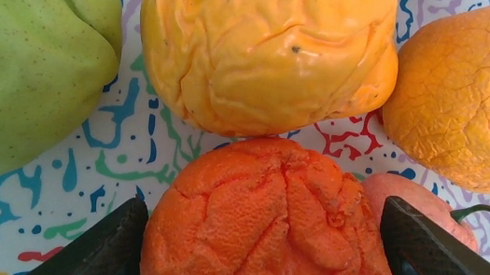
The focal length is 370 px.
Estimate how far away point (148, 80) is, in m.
0.12
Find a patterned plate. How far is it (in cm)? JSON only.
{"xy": [18, 201], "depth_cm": 10.3}
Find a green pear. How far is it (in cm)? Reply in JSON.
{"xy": [27, 24], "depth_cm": 6.7}
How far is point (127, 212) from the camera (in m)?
0.08
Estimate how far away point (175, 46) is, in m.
0.08
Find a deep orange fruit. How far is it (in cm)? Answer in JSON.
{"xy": [270, 229], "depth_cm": 7.3}
